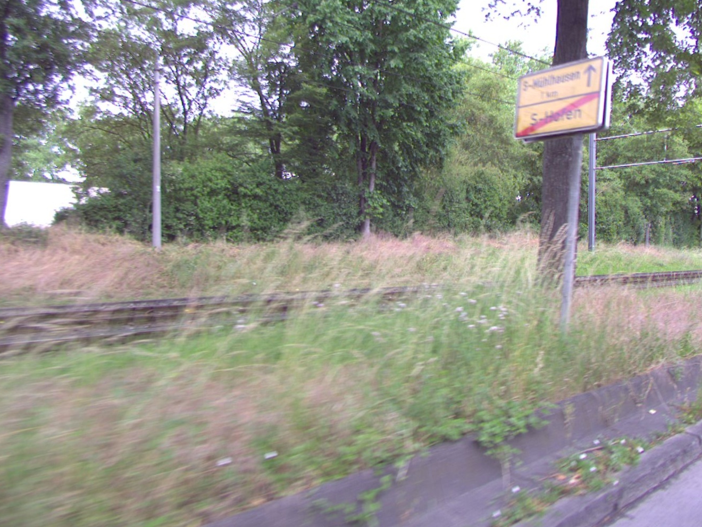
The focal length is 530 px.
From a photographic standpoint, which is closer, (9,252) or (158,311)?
(158,311)

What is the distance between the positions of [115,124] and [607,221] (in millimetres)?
29562

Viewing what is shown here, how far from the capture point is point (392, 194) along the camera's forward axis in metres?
22.8

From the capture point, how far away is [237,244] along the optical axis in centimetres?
1833

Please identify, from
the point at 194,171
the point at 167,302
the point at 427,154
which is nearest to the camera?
the point at 167,302

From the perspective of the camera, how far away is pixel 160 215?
17.2m

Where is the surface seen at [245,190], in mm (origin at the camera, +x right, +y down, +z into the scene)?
(-3550, -2379, 18093)

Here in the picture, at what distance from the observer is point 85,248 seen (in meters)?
14.6

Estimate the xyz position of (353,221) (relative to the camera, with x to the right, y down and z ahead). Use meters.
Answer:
(0.11, -1.60, 20.72)

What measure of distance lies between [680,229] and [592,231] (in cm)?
2012

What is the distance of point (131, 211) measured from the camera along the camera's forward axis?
1671cm

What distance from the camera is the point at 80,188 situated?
2218cm

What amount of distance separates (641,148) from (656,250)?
8613 millimetres

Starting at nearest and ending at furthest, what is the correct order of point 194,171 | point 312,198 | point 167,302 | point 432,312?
point 432,312 < point 167,302 < point 194,171 < point 312,198

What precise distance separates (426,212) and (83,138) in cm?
1416

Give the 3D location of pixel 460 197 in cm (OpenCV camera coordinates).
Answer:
(537, -310, 2546)

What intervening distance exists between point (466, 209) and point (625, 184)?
634 inches

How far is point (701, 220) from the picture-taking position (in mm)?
47233

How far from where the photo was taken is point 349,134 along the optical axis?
64.6ft

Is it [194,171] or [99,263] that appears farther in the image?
[194,171]

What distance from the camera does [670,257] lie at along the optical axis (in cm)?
3404

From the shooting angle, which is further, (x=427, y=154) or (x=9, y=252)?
(x=427, y=154)

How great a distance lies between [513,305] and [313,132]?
53.1ft
